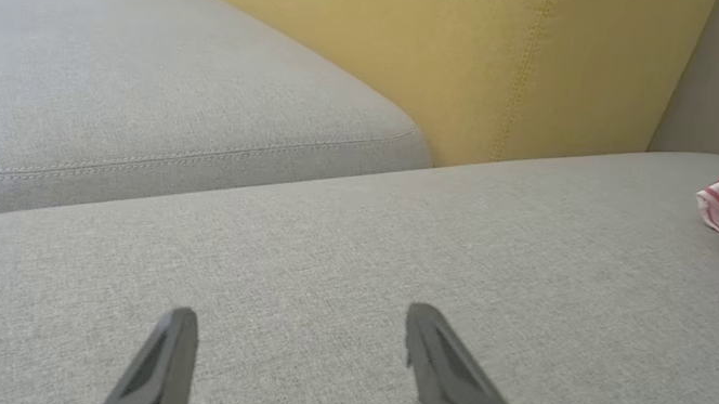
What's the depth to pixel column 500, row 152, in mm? About 684 millimetres.
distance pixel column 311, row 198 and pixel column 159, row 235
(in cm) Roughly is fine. They're about 11 centimetres apart.
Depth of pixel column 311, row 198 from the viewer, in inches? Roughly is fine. Somewhere near 15 inches.
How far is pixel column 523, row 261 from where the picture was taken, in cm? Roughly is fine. I'd say 32 centimetres.
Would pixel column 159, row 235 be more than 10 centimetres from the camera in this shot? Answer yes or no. Yes
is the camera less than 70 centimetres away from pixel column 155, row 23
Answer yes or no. No
